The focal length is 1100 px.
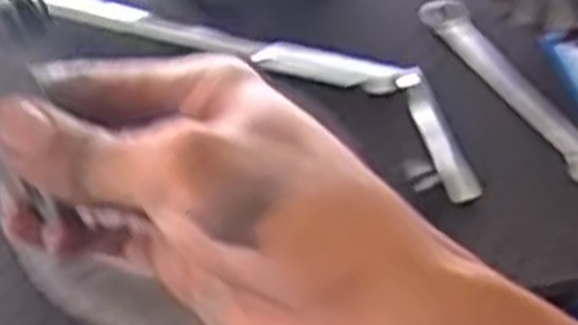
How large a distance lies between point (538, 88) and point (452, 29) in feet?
0.272

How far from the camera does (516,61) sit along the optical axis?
2.764 ft

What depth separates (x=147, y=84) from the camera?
362mm

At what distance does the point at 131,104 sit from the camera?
0.359 metres

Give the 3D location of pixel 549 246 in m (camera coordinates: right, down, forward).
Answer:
(0.170, 0.055, 0.731)

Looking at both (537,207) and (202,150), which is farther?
(537,207)

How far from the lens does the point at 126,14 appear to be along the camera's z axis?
82.5cm

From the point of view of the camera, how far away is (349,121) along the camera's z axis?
2.619 feet

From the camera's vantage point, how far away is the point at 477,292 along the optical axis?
0.320 meters

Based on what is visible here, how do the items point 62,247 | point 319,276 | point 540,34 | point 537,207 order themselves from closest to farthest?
point 319,276 < point 62,247 < point 537,207 < point 540,34

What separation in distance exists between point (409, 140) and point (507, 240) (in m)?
0.102

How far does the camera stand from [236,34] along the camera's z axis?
83.2 cm

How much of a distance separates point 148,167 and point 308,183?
0.152 ft

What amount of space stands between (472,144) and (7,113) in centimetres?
49.0

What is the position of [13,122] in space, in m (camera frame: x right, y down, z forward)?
(-0.085, -0.012, 0.334)

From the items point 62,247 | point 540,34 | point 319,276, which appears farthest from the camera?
point 540,34

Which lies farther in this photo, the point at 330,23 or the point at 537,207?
the point at 330,23

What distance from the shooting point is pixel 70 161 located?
1.089ft

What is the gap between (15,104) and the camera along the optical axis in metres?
0.337

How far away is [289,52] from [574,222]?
9.30 inches

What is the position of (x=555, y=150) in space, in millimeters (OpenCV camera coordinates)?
(186, -9, 783)

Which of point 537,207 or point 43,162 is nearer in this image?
point 43,162

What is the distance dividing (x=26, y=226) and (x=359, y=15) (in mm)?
531
